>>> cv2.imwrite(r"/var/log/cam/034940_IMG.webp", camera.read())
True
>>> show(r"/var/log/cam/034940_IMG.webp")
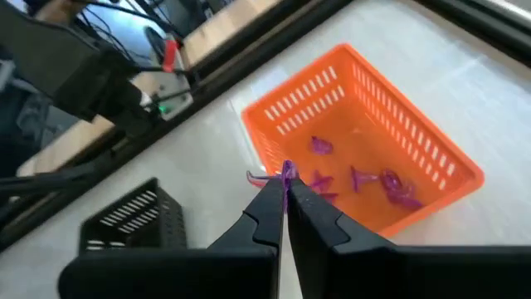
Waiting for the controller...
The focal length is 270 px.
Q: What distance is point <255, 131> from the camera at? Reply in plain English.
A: From the viewpoint of this photo, point <255, 131> is 0.242m away.
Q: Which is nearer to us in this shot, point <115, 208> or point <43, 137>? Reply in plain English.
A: Measured from the camera, the closer of point <115, 208> and point <43, 137> is point <115, 208>.
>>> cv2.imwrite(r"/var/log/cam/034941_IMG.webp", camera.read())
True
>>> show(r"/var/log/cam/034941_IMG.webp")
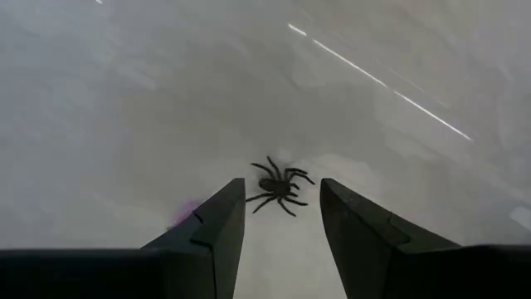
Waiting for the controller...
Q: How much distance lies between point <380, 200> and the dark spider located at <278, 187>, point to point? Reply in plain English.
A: From point <380, 200> to the dark spider located at <278, 187> it is 0.055m.
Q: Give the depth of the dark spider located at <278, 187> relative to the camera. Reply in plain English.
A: The z-distance from the camera to the dark spider located at <278, 187> is 0.137m.
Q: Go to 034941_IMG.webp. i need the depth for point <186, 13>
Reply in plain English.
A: Point <186, 13> appears at a camera distance of 0.111m.
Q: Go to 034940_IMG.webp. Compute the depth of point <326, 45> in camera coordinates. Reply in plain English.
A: The estimated depth of point <326, 45> from the camera is 0.325m.
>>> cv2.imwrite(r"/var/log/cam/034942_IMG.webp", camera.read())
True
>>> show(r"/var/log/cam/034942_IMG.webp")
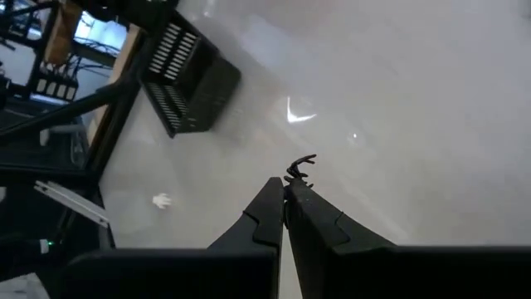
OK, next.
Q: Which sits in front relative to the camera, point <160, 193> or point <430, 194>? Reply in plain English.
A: The nearer to the camera, of point <160, 193> and point <430, 194>, is point <430, 194>.
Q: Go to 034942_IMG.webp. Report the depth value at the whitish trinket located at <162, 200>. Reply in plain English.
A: The whitish trinket located at <162, 200> is at a depth of 0.383m.
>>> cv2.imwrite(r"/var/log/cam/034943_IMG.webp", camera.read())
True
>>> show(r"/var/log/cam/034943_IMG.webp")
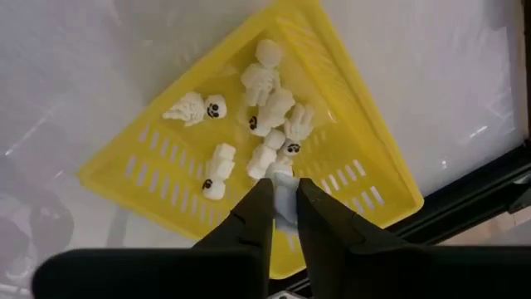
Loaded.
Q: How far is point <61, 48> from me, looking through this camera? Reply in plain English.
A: Looking through the camera, point <61, 48> is about 0.129m away.
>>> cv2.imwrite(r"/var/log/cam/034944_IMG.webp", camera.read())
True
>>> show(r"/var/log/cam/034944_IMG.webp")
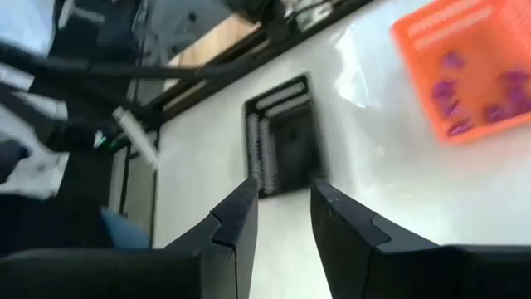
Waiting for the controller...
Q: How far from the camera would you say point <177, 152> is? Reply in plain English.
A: Seen from the camera, point <177, 152> lies at a depth of 0.579m.
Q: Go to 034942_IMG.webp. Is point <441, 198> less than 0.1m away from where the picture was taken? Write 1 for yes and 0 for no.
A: 0
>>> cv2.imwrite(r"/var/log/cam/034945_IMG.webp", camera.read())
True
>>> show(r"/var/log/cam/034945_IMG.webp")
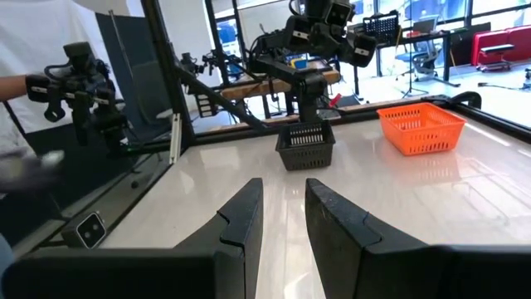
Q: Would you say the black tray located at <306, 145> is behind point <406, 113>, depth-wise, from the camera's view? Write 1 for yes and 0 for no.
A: 0
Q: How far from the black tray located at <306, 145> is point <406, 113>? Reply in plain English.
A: The direct distance between point <406, 113> and the black tray located at <306, 145> works out to 0.273m.
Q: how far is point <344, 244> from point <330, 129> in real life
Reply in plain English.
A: The actual distance between point <330, 129> and point <344, 244> is close to 0.513m.
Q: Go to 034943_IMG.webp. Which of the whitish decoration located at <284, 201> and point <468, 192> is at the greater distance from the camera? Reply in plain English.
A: As for the whitish decoration located at <284, 201> and point <468, 192>, the farther away is point <468, 192>.
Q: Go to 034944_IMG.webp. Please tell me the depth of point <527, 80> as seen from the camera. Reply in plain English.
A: The depth of point <527, 80> is 0.260m.
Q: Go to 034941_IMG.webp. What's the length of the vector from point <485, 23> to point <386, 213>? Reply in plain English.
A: The segment joining point <485, 23> and point <386, 213> has a length of 0.102m.
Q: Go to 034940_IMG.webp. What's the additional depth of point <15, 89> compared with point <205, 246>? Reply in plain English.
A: Relative to the camera, point <15, 89> is deeper than point <205, 246> by 1.402m.
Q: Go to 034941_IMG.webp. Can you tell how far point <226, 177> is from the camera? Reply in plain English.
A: Point <226, 177> lies at roughly 0.135m from the camera.
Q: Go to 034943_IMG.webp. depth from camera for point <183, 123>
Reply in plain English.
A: In camera coordinates, point <183, 123> has a depth of 0.161m.
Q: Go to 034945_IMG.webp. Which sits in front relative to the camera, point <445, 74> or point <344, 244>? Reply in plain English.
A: Of point <445, 74> and point <344, 244>, the one in front from the camera's view is point <344, 244>.
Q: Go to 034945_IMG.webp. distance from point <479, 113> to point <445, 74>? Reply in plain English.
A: The real-world distance between point <479, 113> and point <445, 74> is approximately 4.477m.
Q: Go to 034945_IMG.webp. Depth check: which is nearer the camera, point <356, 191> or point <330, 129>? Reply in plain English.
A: Between point <330, 129> and point <356, 191>, the nearer to the camera turns out to be point <356, 191>.
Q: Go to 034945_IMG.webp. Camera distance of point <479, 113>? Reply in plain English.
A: Point <479, 113> appears at a camera distance of 0.651m.
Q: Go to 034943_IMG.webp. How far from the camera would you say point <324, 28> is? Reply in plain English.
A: Point <324, 28> lies at roughly 0.089m from the camera.
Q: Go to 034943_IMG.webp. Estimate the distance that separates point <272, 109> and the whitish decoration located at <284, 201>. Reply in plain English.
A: Taking depth into account, point <272, 109> and the whitish decoration located at <284, 201> are 0.069m apart.
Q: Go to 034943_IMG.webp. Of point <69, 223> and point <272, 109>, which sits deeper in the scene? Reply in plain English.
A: Depth comparison of point <69, 223> and point <272, 109>: the farther is point <69, 223>.
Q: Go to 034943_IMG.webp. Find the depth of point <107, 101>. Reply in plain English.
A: The photo places point <107, 101> at a depth of 0.150m.
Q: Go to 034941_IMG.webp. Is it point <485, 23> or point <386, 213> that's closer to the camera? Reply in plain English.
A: Of point <485, 23> and point <386, 213>, the one in front from the camera's view is point <386, 213>.
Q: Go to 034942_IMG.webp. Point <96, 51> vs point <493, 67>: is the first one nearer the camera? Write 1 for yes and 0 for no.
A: 0
